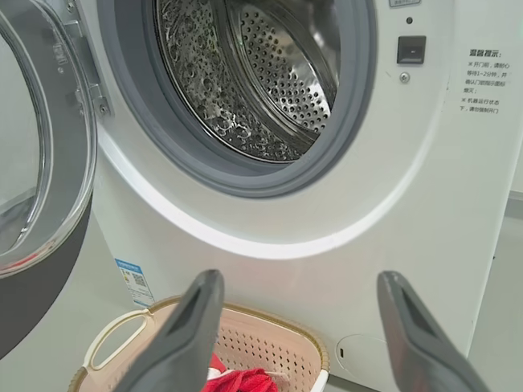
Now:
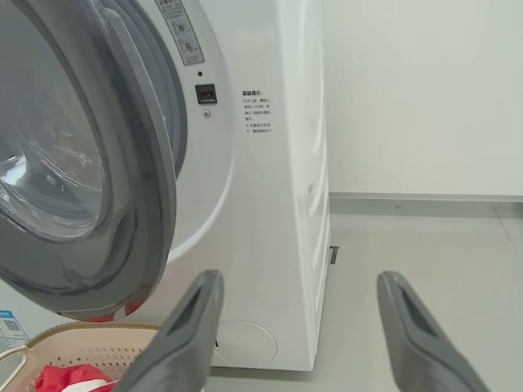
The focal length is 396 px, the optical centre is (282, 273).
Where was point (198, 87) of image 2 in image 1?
[401, 40]
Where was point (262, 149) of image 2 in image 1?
[474, 134]
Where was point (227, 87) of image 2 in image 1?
[447, 42]
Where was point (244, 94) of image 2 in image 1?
[472, 54]
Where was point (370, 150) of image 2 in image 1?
out of view
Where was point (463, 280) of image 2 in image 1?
out of view
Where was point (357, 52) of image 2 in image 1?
out of view
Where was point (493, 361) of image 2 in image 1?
out of view
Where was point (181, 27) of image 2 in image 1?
out of view
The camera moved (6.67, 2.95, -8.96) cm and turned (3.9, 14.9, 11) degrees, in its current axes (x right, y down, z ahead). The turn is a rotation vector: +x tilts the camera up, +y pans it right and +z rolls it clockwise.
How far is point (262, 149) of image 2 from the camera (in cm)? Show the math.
Same point in image 1: (474, 134)
Lens distortion: small
Corrected for the turn = (474, 134) rotated by (-3.9, -14.9, -11) degrees = (333, 151)
Disparity in x = 333 - 262 = 71 px
Pixels from centre = 333 - 282 = 51 px
Depth = (focal length * move right - pixels from centre * move ahead) / disparity = (396 * 6.67 - 51 * (-8.96)) / 71 = (2641.32 - (-456.96)) / 71 = 3098.28 / 71 = 43.6 cm
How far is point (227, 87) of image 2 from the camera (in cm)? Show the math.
Same point in image 1: (447, 42)
Lens distortion: small
Corrected for the turn = (447, 42) rotated by (-3.9, -14.9, -11) degrees = (293, 73)
Disparity in x = 293 - 227 = 66 px
Pixels from centre = 293 - 282 = 11 px
Depth = (focal length * move right - pixels from centre * move ahead) / disparity = (396 * 6.67 - 11 * (-8.96)) / 66 = (2641.32 - (-98.56)) / 66 = 2739.88 / 66 = 41.5 cm
